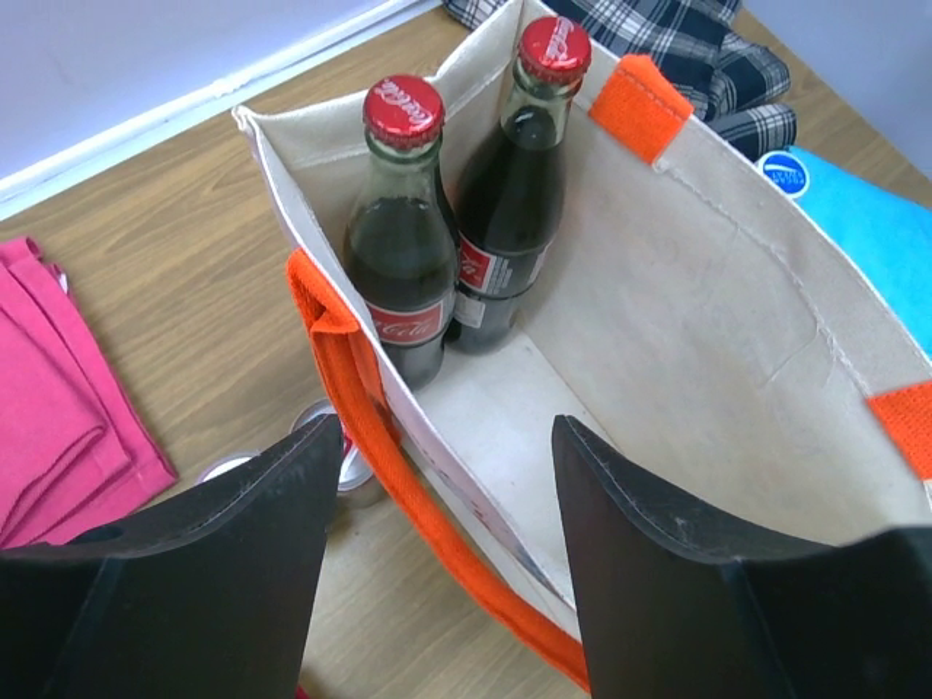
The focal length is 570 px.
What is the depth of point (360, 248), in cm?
26.1
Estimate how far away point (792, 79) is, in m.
0.607
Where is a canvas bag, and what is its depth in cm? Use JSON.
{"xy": [693, 321], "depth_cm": 31.7}
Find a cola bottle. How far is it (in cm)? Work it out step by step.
Position in the image: (399, 248)
Edges: (347, 232), (453, 232)
Apparent span = 453 - 347 = 106 px
Real span ≈ 4.9 cm
Distance from the camera = focal length × real span / apparent span = 570 × 4.9 / 106 = 26.3 cm
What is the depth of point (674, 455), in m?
0.395
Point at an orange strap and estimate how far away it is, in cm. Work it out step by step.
Position in the image: (638, 108)
Edges: (608, 78), (676, 133)
Apparent span = √((676 - 608)² + (133 - 78)²) = 87 px
Real span ≈ 3.8 cm
Distance from the camera = focal length × real span / apparent span = 570 × 3.8 / 87 = 24.9 cm
